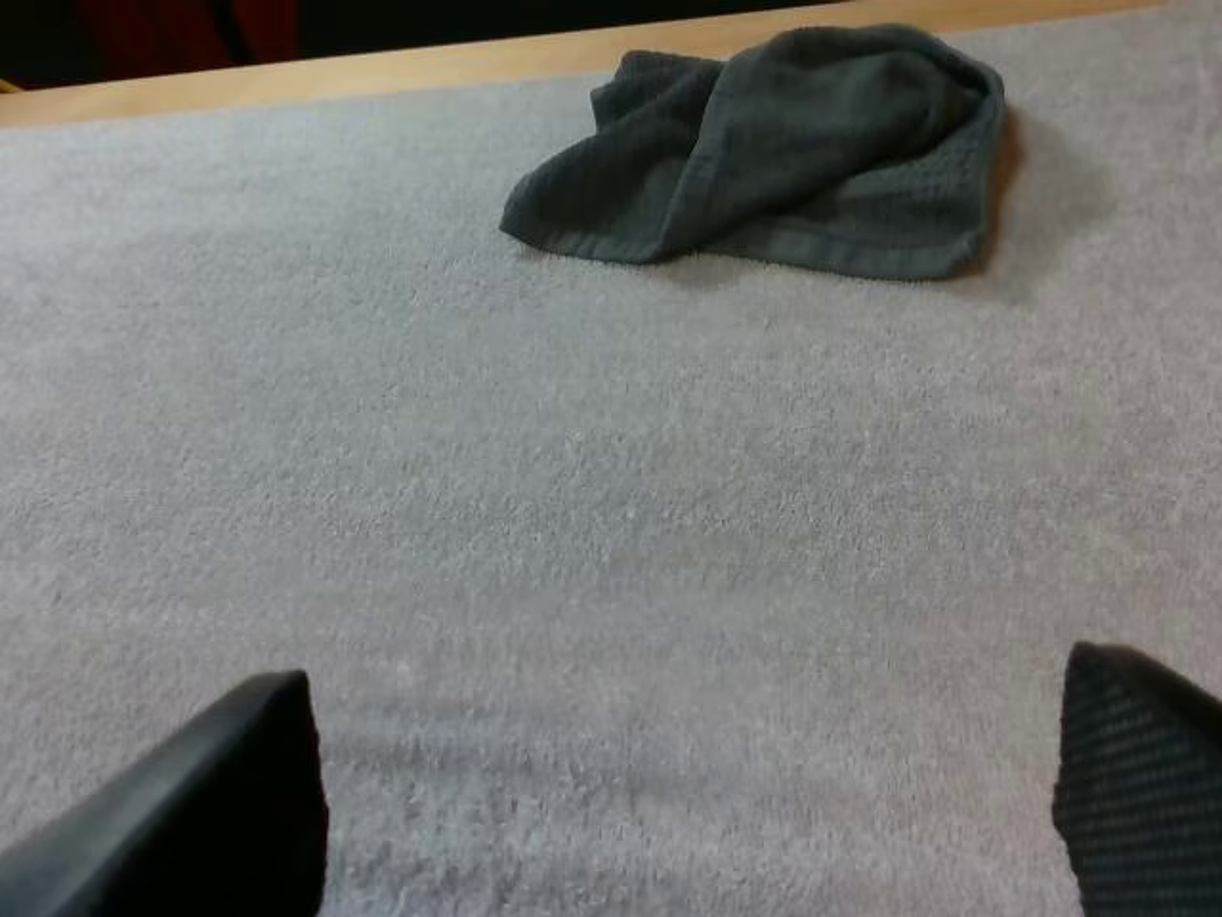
What would a ruler say the dark grey-green towel located at <833, 148> is, lengthwise? Say it as you would aloud. One hundred ninety-one millimetres.
